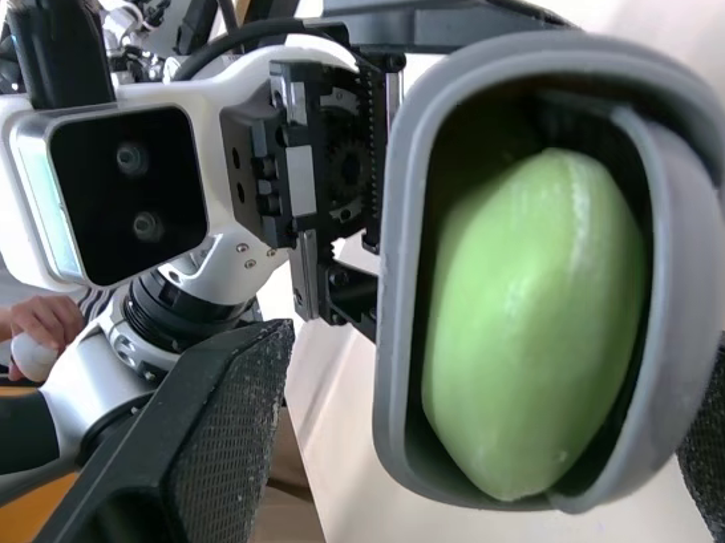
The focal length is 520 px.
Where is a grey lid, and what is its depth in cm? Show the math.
Pixel: (669, 113)
Opposite edges: (543, 508), (568, 32)
Apparent size = √((568 - 543)² + (508 - 32)²) = 477 px
Actual size ≈ 6.1 cm
Depth = focal length × actual size / apparent size = 520 × 6.1 / 477 = 6.6 cm
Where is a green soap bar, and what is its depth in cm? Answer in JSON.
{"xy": [537, 303], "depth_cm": 5.6}
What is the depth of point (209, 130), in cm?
15.9
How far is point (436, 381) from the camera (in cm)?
6.5
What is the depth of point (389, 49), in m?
0.12
